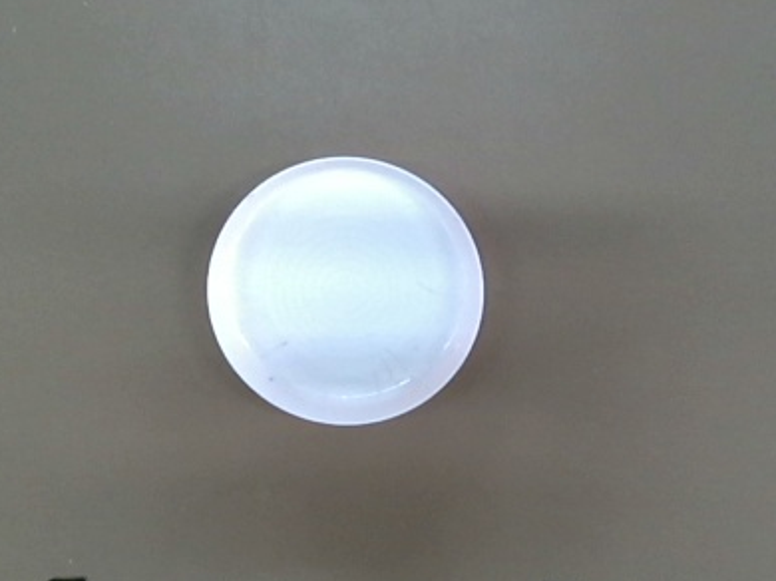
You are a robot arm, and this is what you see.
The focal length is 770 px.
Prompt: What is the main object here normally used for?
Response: Serving or holding food

Prompt: The plate at (x=345, y=289) — how wide is it in reality? (in millimetres)
Response: around 186 mm

Prompt: what depth is the plate at (x=345, y=289) at
(in millimetres)
Response: around 530 mm

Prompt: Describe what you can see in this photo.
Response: A round, shiny white plate with a slight bluish tint sits on a plain grey-brown surface. It looks empty, apart from a few small marks. A small part of something dark shows at the bottom left edge of the photo.

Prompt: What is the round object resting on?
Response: The plate is resting on a plain grey-brown surface.

